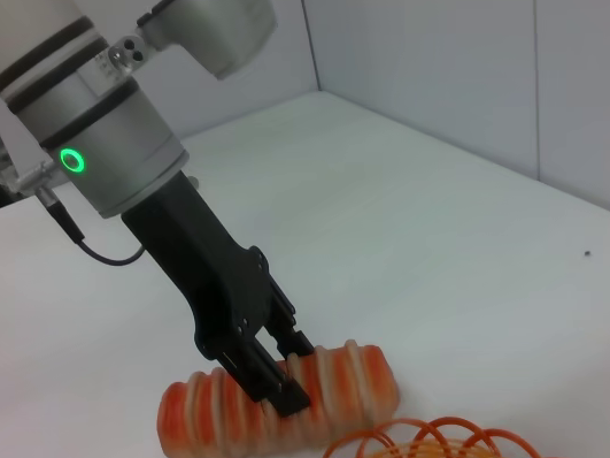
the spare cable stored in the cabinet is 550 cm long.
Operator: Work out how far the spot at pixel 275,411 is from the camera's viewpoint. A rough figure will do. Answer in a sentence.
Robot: Measured from the camera, the spot at pixel 275,411 is 42 centimetres away.
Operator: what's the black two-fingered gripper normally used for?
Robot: it's used for grasping and moving objects.
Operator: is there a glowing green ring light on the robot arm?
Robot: yes, there is
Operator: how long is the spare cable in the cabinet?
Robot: 550 cm
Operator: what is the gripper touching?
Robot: an orange and cream striped roll-shaped object
